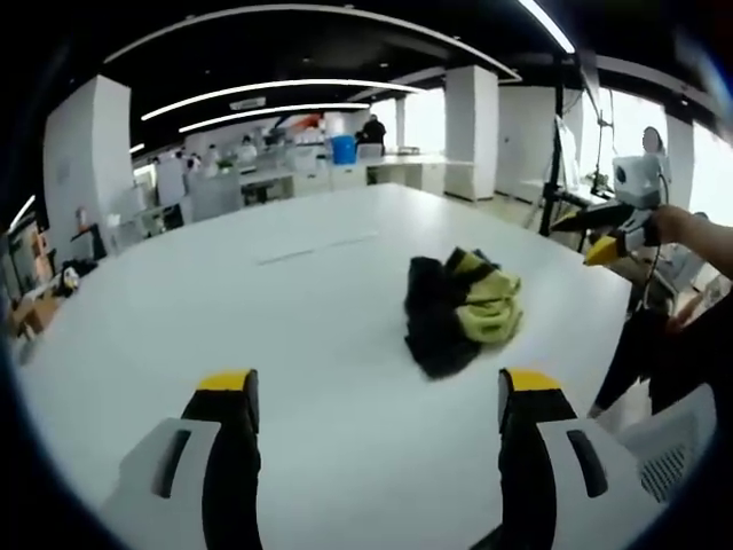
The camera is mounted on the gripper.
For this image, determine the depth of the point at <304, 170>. I'd say 2.24 metres.
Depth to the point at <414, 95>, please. 4.83 metres or so.
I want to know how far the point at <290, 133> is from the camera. It's about 5.20 metres away.
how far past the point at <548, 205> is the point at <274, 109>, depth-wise It's 4.23 metres deeper.
